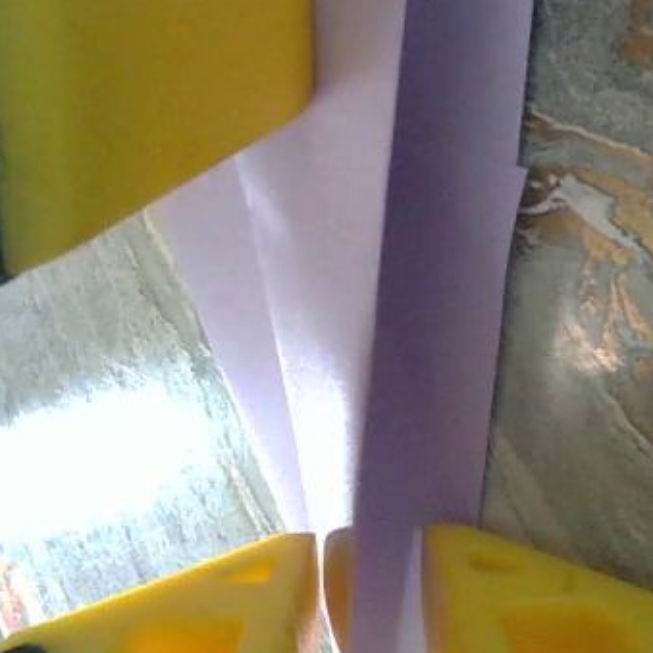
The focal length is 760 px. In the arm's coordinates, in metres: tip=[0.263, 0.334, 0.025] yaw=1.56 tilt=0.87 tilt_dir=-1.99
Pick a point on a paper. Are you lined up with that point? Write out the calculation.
Paper: at (449, 301)
Spot straight below the gripper: (400, 551)
Gap right in the picture ≈ 0.008 m
Gap up in the picture ≈ 0.034 m
Picture right, in the arm's axes = (cos(yaw), sin(yaw)) = (cos(1.56), sin(1.56)) = (0.011, 1.000)
Picture up, in the arm's axes = (-sin(yaw), cos(yaw)) = (-1.000, 0.011)
Move = gap right · picture right + gap up · picture up = 0.008 · (0.011, 1.000) + 0.034 · (-1.000, 0.011) = (-0.034, 0.008) m
Goal = tip + move = (0.263, 0.334) + (-0.034, 0.008) = (0.229, 0.342) m
Distance to move = √((-0.034)² + 0.008²) = 0.035 m
Lined up (within 0.02 m)? 0.035 ≥ 0.02, so no
